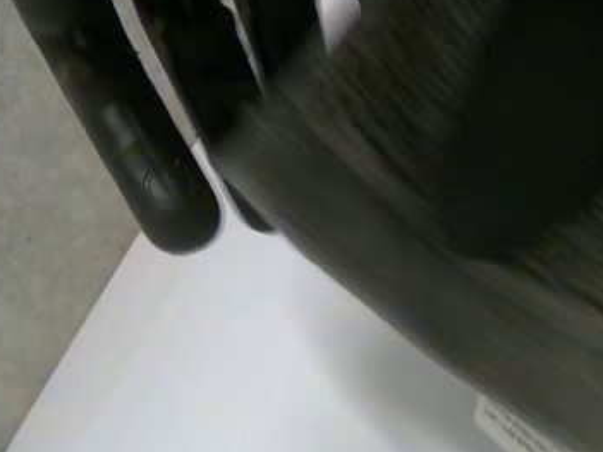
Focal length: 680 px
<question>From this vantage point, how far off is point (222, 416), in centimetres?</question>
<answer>around 34.3 cm</answer>
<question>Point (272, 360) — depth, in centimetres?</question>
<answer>around 33.8 cm</answer>
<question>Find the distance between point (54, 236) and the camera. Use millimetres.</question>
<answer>around 537 mm</answer>
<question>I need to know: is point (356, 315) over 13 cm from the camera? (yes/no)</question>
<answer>yes</answer>
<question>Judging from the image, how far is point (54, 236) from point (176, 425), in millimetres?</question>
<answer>around 230 mm</answer>
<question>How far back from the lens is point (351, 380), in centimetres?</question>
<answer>around 29.2 cm</answer>
